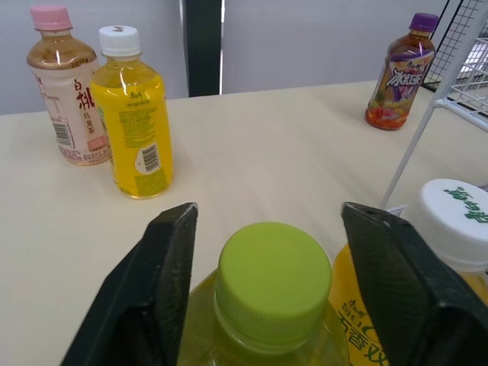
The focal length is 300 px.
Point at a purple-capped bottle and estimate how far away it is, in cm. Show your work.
Location: (410, 55)
Opposite edges: (385, 62), (422, 78)
Apparent size = √((422 − 385)² + (78 − 62)²) = 40 px
Physical size ≈ 5.4 cm
Depth = focal length × physical size / apparent size = 300 × 5.4 / 40 = 40.5 cm
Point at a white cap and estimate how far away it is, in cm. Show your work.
Location: (119, 40)
Opposite edges: (100, 41), (139, 41)
Apparent size = 139 − 100 = 39 px
Physical size ≈ 2.8 cm
Depth = focal length × physical size / apparent size = 300 × 2.8 / 39 = 21.5 cm
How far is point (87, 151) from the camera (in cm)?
32.9
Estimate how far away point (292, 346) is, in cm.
7.3
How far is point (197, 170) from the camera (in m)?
0.352
